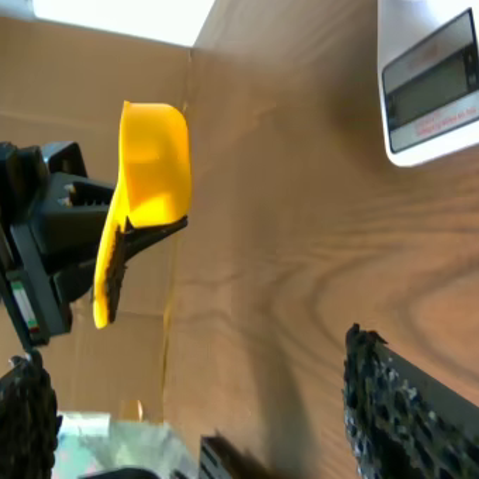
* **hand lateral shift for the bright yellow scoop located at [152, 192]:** 0.014 meters left
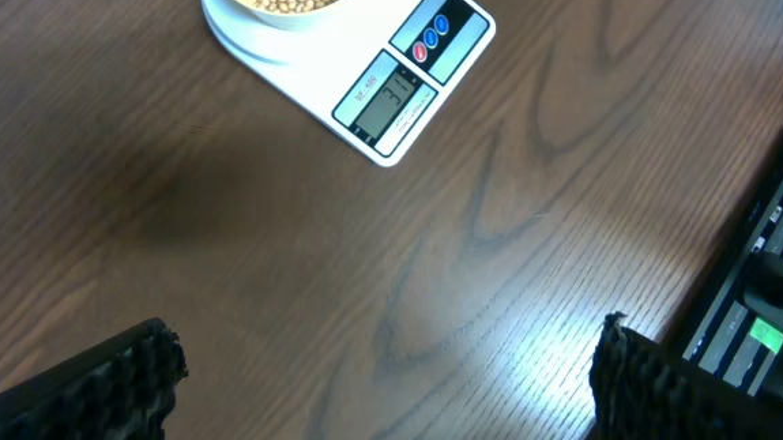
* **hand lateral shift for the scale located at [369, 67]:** 0.017 meters left
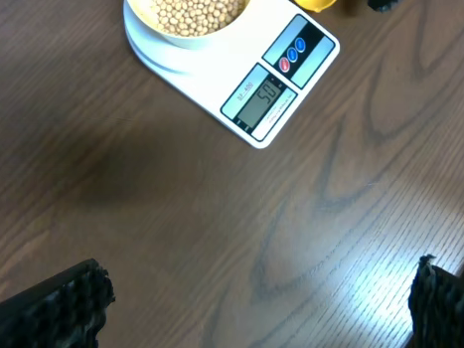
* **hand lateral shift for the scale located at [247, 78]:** 0.017 meters left
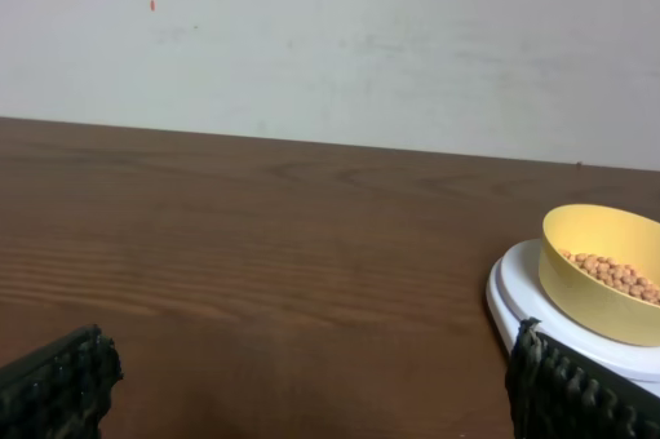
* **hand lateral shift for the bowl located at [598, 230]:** 0.230 meters right
